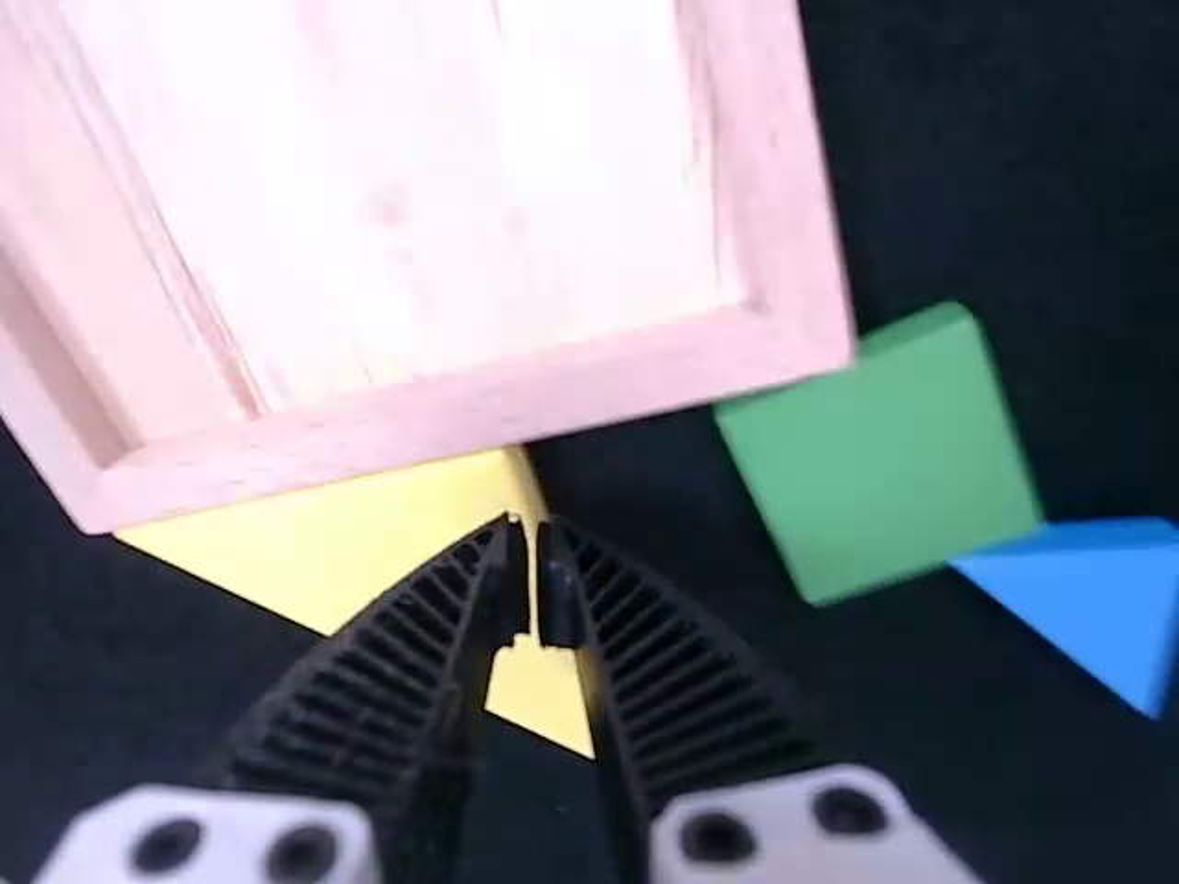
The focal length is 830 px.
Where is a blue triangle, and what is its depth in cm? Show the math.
Pixel: (1087, 595)
Edge pixels: (1051, 643), (1149, 518)
Size in the image = sqrt((1149 - 1051)^2 + (643 - 518)^2) = 159 px
True size: about 2.6 cm
Depth = focal length * true size / size in the image = 830 * 2.6 / 159 = 13.6 cm
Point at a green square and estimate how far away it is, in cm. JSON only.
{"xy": [879, 453], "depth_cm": 13.2}
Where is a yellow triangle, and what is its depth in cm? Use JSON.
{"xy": [304, 547], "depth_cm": 15.2}
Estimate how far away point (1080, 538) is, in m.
0.139
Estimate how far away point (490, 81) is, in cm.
11.4
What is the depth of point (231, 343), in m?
0.133
